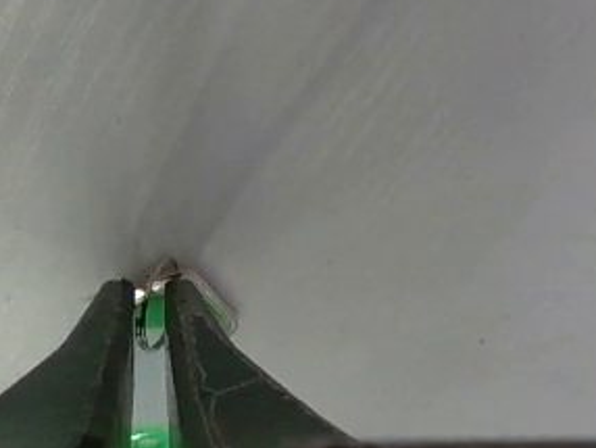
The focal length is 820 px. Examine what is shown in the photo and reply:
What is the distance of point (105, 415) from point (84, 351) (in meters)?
0.013

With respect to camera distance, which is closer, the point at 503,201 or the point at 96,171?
the point at 96,171

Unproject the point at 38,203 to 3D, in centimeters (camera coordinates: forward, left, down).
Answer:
(13.9, 4.6, -0.4)

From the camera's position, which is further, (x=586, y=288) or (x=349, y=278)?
(x=586, y=288)

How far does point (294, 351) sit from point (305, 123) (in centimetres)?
5.4

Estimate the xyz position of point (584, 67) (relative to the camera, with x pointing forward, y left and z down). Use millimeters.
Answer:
(156, -51, -28)

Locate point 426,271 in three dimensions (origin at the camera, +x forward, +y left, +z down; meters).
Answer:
(0.174, -0.025, 0.010)

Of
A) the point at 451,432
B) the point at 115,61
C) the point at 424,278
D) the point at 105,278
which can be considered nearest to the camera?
the point at 115,61

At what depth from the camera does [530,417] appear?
21.1 cm

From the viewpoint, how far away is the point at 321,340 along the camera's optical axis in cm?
17.7

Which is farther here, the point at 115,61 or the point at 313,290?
the point at 313,290

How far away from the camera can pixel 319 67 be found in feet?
0.460

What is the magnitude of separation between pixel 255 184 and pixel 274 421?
0.071m

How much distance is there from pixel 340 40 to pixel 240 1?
0.063 feet

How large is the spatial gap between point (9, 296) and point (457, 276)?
91mm

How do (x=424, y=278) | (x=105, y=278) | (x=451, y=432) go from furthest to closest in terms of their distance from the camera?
(x=451, y=432) → (x=424, y=278) → (x=105, y=278)

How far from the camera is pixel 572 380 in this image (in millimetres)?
207

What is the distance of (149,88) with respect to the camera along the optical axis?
0.133 meters

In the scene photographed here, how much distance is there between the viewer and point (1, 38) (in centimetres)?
12.1

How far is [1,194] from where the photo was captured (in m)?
0.136

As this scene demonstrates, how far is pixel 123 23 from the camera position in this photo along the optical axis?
12.6 cm

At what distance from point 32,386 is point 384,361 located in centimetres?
10.8

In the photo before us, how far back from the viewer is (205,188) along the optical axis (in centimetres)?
14.8
